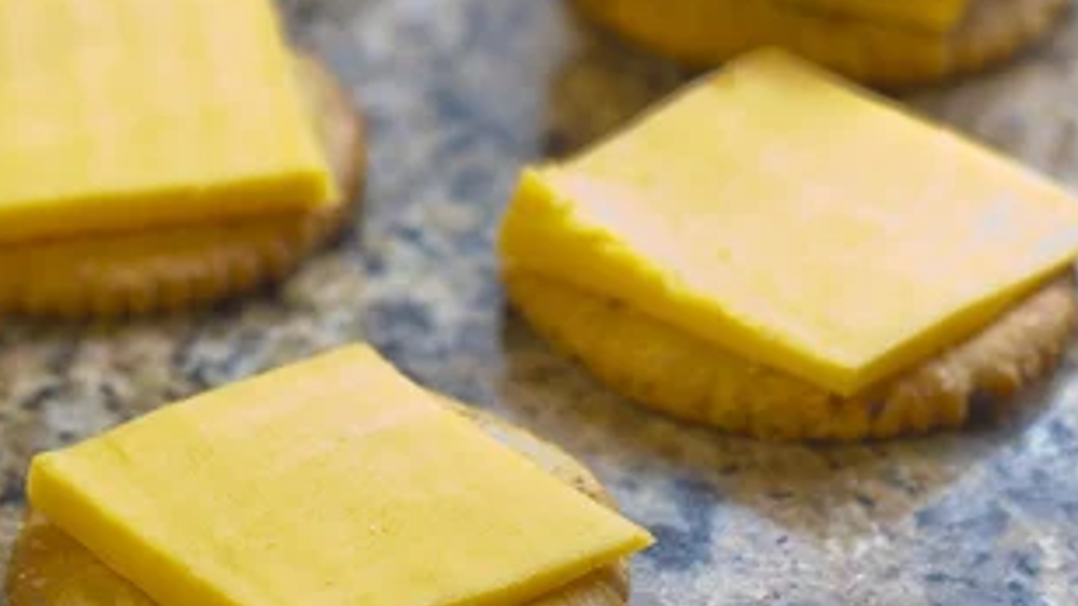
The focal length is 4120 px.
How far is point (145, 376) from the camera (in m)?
0.353
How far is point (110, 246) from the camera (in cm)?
36.0
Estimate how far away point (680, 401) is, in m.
0.345
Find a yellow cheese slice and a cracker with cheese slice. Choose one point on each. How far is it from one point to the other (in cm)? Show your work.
Yellow cheese slice: pixel (803, 222), depth ≈ 35.1 cm
Cracker with cheese slice: pixel (316, 565), depth ≈ 31.1 cm
Gap across the image ≈ 5.1 cm
Depth gap = 35.1 - 31.1 = 4.0 cm
Total distance = sqrt(gap across the image^2 + depth gap^2) = sqrt(5.1^2 + 4.0^2) = 6.5 cm
